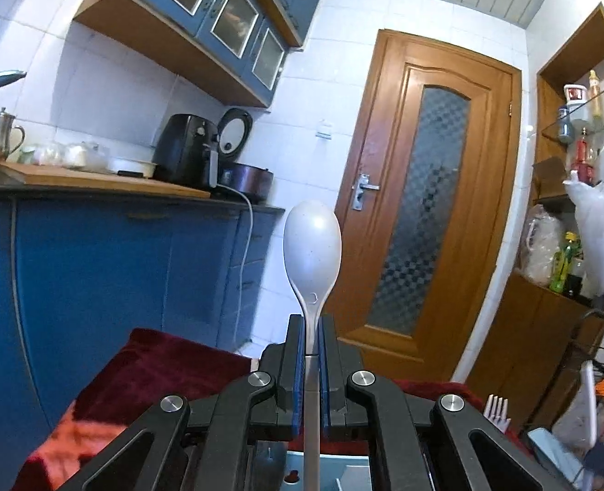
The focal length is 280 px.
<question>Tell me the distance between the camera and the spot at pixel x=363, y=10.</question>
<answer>1.24 m</answer>
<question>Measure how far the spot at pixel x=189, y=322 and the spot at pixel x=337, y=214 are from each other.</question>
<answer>0.84 m</answer>
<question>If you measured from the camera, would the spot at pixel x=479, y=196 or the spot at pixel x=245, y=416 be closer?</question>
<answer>the spot at pixel x=245, y=416</answer>
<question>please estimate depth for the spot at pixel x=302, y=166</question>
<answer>1.42 m</answer>
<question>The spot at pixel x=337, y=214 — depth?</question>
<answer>1.37 m</answer>
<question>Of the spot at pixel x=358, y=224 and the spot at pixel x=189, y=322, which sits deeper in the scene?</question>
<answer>the spot at pixel x=358, y=224</answer>
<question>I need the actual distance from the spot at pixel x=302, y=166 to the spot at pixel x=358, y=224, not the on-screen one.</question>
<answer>0.42 m</answer>
